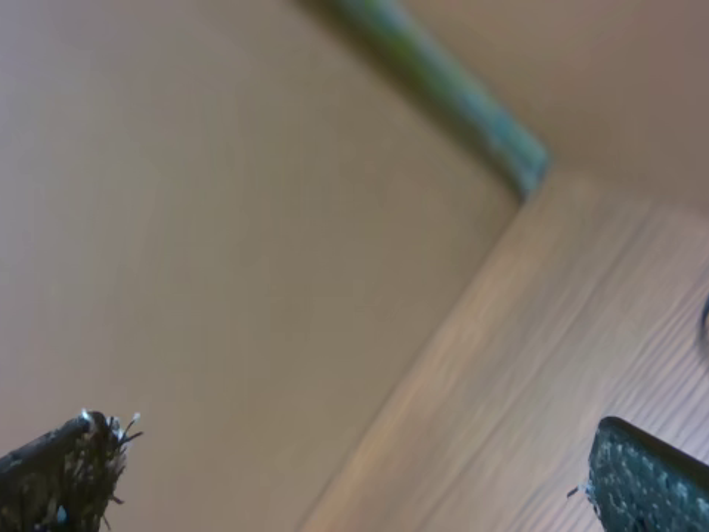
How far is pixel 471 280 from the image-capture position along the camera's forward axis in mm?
699

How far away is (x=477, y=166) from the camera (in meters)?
0.63

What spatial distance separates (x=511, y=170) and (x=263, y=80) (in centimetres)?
36.1

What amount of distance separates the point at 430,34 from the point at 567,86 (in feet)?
0.54

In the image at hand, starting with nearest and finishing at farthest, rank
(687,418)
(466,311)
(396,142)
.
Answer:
(687,418) < (396,142) < (466,311)

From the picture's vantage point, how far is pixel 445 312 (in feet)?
2.34

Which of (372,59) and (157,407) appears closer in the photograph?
(372,59)

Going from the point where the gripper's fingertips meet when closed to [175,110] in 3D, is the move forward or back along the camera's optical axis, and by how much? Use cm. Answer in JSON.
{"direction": "forward", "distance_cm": 36.5}

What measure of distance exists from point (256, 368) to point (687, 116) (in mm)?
526

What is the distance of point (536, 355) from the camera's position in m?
0.58

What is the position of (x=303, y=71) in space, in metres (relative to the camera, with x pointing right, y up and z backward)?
(-0.052, 0.200, -0.492)

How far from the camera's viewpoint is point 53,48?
0.40 metres

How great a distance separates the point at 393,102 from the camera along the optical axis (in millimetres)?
547

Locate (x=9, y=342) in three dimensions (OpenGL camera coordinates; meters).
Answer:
(-0.352, -0.078, -0.490)

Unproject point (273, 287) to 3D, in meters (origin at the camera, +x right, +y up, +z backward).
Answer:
(-0.097, -0.026, -0.586)

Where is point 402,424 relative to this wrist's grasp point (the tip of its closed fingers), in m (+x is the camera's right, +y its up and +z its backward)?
(0.069, -0.195, -0.597)

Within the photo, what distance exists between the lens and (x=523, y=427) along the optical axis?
553mm

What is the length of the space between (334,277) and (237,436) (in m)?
0.26

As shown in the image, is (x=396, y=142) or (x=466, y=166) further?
(x=466, y=166)

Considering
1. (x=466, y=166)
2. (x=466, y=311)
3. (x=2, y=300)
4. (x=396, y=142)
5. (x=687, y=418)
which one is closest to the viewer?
(x=687, y=418)

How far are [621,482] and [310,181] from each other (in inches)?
19.34

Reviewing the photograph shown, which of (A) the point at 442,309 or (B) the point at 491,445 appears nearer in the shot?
(B) the point at 491,445

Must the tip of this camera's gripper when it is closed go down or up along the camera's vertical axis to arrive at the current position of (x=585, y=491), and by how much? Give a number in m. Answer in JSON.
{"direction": "down", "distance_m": 0.193}

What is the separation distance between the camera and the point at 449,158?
0.61 metres

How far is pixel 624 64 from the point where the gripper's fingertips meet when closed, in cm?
36.1

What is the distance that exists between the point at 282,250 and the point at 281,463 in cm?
34.4

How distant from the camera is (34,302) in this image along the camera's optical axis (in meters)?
0.48
